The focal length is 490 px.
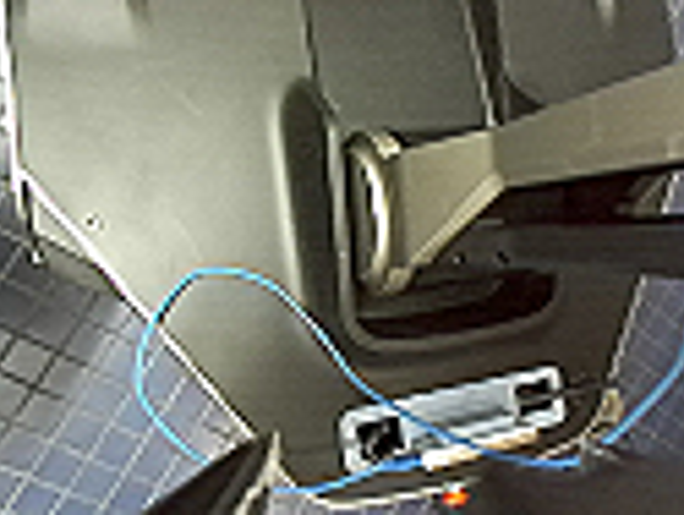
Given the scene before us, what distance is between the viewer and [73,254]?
0.363m

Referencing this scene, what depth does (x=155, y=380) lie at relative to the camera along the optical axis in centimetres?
66.6

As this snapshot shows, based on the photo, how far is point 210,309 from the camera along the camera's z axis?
36.6cm

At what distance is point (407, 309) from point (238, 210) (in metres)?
0.180

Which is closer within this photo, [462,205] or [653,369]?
[462,205]

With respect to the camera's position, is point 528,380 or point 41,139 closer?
point 41,139

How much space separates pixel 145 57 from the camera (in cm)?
36.6

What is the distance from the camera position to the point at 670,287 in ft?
3.119

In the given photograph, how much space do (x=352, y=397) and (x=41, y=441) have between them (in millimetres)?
476

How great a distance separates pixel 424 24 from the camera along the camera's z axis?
47.9 cm

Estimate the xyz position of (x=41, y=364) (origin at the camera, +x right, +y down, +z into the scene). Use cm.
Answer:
(-38.7, 13.7, 61.8)

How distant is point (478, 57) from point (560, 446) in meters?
0.383

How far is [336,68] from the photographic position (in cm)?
44.3

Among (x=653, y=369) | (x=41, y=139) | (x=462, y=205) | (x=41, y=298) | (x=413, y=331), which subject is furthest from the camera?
(x=653, y=369)

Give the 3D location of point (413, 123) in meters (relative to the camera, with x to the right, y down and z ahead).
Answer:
(0.066, -0.124, 0.460)

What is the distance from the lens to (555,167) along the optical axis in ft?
0.704

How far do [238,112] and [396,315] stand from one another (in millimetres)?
220

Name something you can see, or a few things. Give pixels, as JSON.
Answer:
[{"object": "blue cable", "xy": [161, 419]}]
